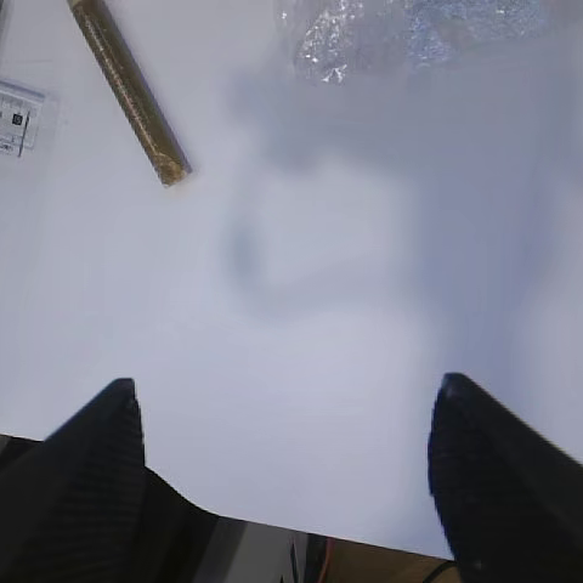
Looking at the image, how far left or right of the fingertips is the gold glitter glue pen located at (153, 124)? Roughly is fine. Tell me briefly.
=> Something like 6cm left.
To aim at the gold glitter glue pen located at (153, 124), must I shift up or down in what my camera sees? Tell me briefly.
=> Should be up.
In the direction the gripper is pointing, how far off is the gold glitter glue pen located at (153, 124)? Roughly is fine. Tell me briefly.
=> 21cm from the fingertips.
